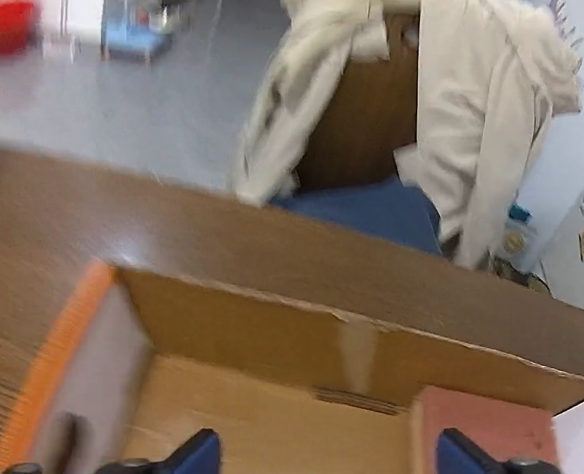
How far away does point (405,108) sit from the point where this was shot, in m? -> 0.857 m
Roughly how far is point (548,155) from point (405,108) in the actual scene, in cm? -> 92.8 cm
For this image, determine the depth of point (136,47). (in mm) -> 2343 mm
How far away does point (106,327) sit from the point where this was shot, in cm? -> 24.4 cm
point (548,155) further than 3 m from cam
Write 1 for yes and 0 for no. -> 0
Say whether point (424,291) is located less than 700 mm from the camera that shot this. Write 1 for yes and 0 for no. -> 1
